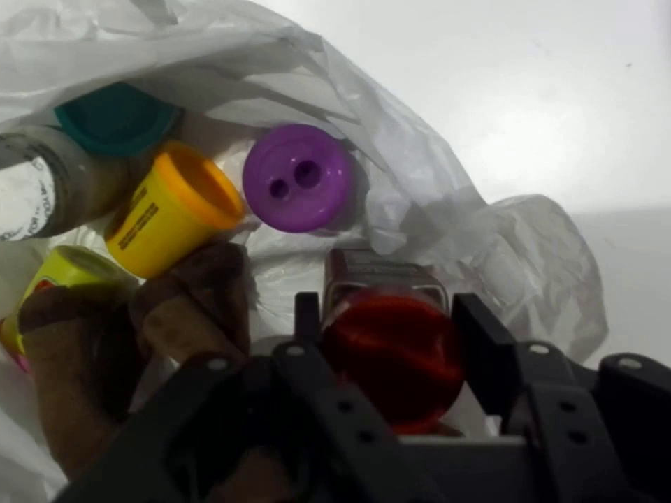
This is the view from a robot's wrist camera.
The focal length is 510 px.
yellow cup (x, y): (148, 233)
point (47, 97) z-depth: 5.8 inches
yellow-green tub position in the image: (78, 269)
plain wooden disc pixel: no plain wooden disc visible
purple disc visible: true
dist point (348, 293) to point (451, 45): 6.0 inches
